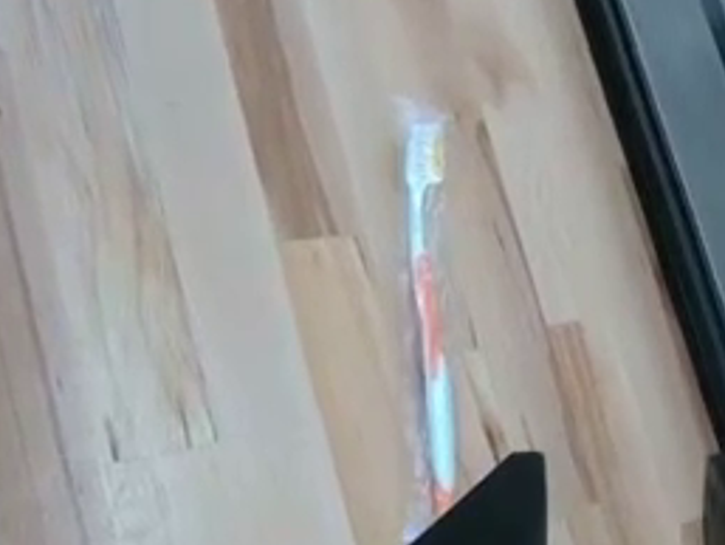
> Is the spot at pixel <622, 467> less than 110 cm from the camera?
Yes.
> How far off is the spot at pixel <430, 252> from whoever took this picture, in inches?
17.2 in.
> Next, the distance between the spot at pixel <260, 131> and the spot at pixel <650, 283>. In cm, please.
22.8 cm.
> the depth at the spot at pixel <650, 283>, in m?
0.498 m.
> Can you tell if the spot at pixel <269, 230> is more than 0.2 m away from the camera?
Yes.
